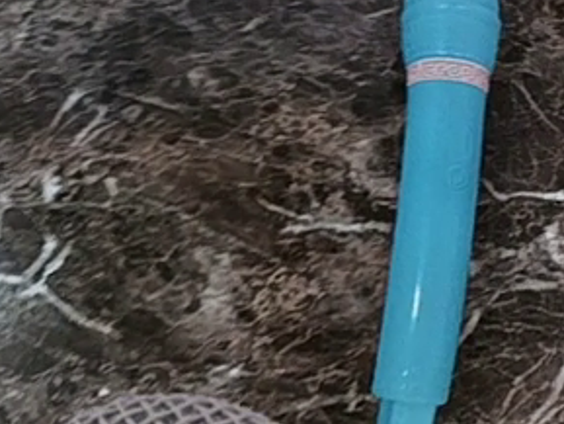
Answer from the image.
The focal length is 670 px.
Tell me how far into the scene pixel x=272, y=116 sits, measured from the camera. Approximately 0.308 metres.
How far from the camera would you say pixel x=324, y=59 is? Approximately 0.312 metres.
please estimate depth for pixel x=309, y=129 Approximately 0.306 metres.
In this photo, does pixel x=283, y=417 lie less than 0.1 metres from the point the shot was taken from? No.
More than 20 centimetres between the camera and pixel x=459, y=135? Yes.
